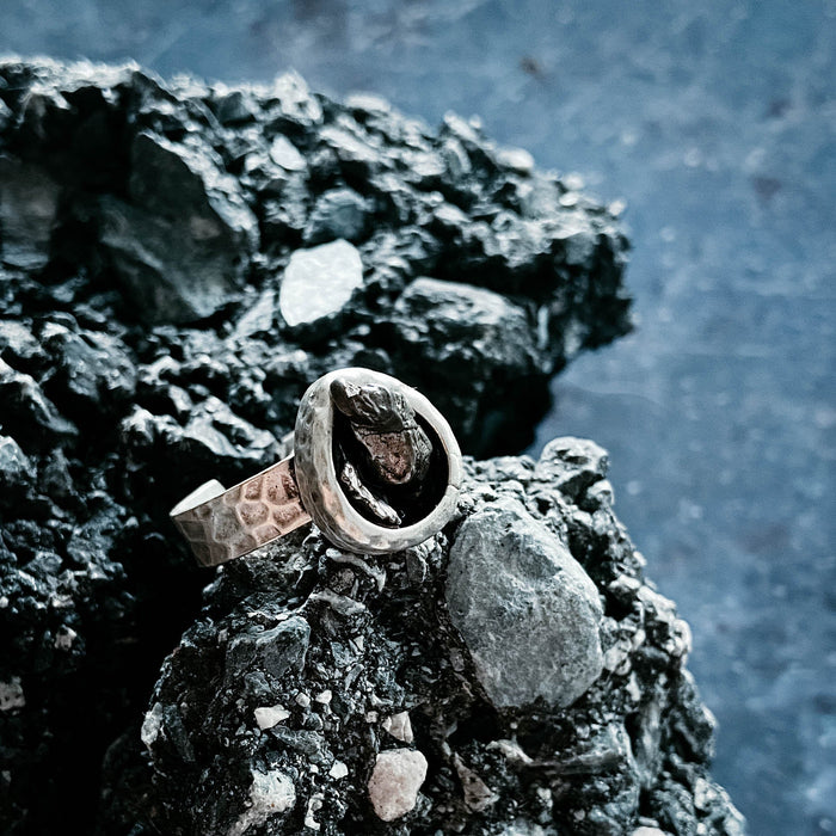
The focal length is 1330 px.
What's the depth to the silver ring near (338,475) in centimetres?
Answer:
I'd estimate 12.3 cm.
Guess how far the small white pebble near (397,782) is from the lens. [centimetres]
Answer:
12.3 cm from the camera.
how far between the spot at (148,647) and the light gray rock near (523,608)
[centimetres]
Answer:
About 4.1 cm, straight-line.
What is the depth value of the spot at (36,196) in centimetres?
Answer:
Estimated at 15.8 cm.
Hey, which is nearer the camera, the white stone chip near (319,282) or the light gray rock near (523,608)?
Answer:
The light gray rock is closer.
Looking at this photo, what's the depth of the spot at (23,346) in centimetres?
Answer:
14.4 cm.
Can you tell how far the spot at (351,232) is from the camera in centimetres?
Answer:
Roughly 16.9 cm from the viewpoint.
